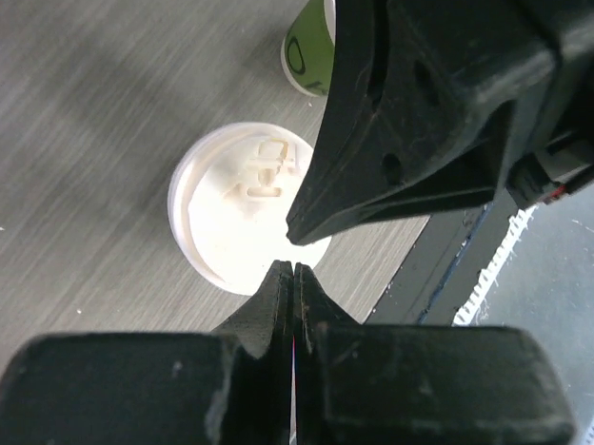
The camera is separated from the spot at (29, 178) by 24cm.
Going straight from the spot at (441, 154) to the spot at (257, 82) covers 26cm.
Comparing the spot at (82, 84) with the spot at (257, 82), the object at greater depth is the spot at (257, 82).
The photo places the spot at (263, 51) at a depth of 30cm.
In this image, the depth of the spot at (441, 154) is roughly 7cm.
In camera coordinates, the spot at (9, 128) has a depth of 23cm.
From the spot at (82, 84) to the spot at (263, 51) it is 13cm.
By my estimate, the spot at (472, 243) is 41cm from the camera.
